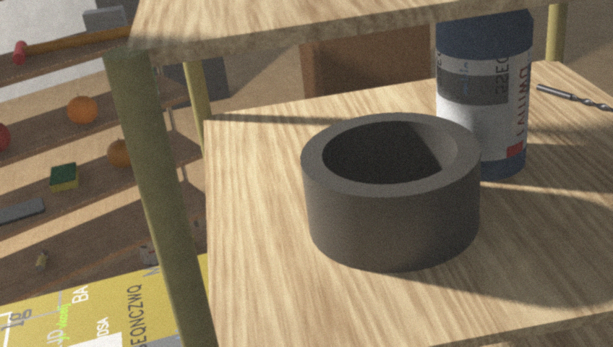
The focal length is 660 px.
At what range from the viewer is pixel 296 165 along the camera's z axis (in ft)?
1.533

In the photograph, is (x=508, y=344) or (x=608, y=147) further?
(x=508, y=344)

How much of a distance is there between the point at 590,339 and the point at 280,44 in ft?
1.311

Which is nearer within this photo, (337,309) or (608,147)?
(337,309)

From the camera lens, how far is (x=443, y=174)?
341mm

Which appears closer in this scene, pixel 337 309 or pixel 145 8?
pixel 145 8

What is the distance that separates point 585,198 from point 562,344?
0.537 ft

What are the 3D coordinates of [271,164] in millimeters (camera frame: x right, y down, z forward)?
(-25, -7, 473)

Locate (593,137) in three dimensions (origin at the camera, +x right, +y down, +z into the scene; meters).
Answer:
(0.199, -0.025, 0.455)

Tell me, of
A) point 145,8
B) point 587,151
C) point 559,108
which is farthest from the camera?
point 559,108

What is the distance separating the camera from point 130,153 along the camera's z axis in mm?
230

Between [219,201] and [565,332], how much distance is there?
0.292 metres

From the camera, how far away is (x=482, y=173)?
41.8cm

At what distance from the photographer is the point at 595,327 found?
1.689 ft

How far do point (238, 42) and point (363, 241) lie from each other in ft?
0.513

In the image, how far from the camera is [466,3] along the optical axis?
22.7 centimetres

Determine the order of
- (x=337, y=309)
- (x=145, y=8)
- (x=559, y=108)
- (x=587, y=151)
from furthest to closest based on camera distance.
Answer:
(x=559, y=108), (x=587, y=151), (x=337, y=309), (x=145, y=8)

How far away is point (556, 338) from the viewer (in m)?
0.509

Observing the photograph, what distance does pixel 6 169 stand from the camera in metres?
2.605

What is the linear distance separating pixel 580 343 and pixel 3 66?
1362 mm

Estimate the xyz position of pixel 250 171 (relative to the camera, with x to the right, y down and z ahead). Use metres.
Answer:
(-0.040, -0.001, 0.467)

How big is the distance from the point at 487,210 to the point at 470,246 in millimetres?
38

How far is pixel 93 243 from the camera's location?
5.691ft
